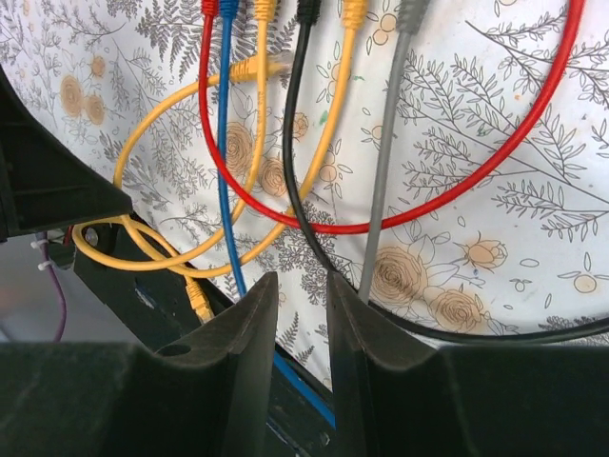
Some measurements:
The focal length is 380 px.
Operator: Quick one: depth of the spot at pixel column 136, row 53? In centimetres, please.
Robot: It's roughly 31 cm from the lens.
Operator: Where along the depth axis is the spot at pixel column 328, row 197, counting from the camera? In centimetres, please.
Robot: I'd say 25 cm.
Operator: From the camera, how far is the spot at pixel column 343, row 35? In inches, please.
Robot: 9 in from the camera.
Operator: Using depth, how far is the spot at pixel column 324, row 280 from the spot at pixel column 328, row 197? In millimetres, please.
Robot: About 58 mm apart.
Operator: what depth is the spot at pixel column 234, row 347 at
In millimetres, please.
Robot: 77 mm from the camera.
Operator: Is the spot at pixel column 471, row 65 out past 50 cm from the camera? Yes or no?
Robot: no
